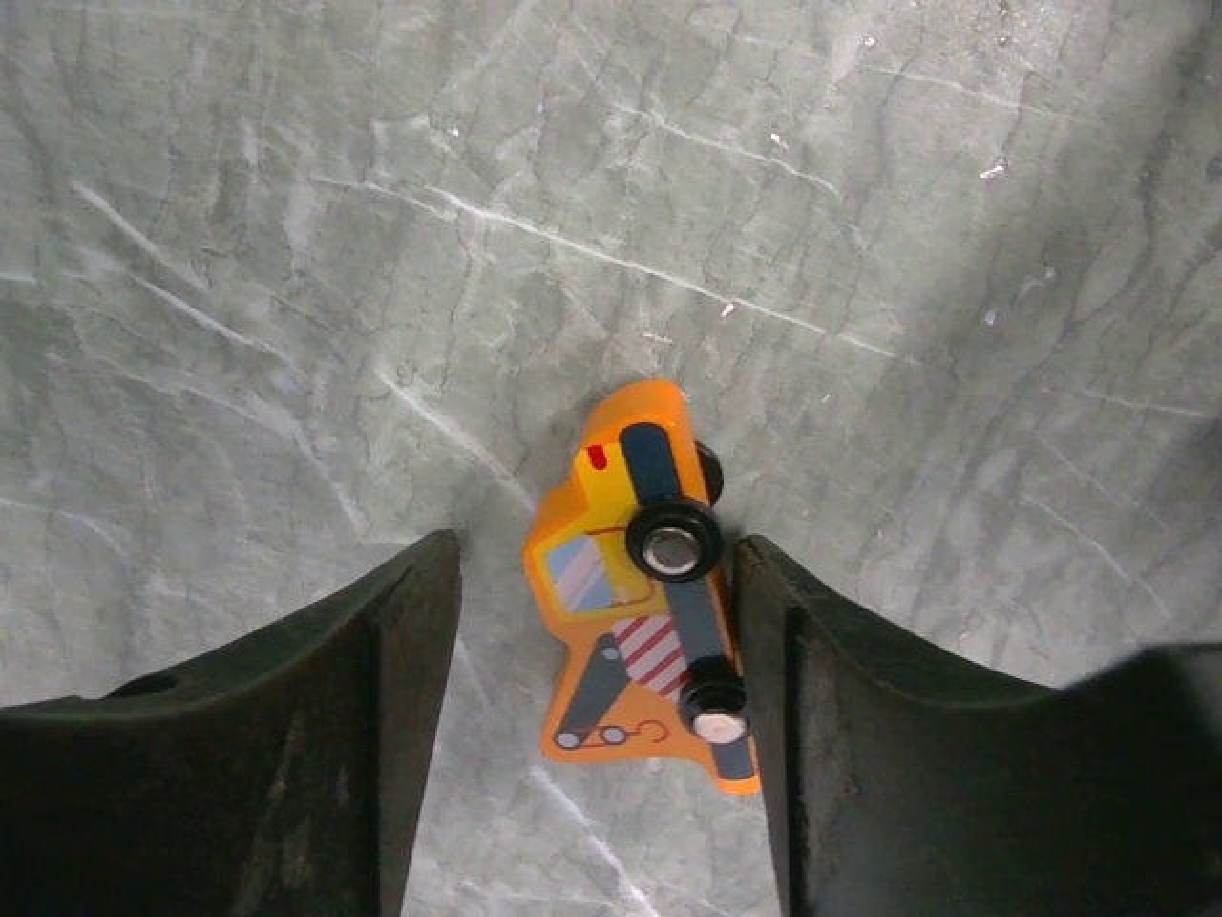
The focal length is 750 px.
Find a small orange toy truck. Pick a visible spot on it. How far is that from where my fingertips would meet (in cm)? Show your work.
Where the fingertips would meet: pixel (609, 538), depth: about 14.9 cm
Small orange toy truck: pixel (621, 553), depth: about 13.2 cm
Forward = object depth - fingertip depth = 13.2 - 14.9 = -1.7 cm
Right of the fingertips: about 0.2 cm
Down from the fingertips: about 0.1 cm
Straight-line distance = sqrt(forward^2 + right^2 + down^2) = sqrt((-1.7)^2 + 0.2^2 + 0.1^2) = 1.7 cm
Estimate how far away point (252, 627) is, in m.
0.161
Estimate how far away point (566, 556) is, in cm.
13.3
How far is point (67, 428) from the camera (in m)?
0.140
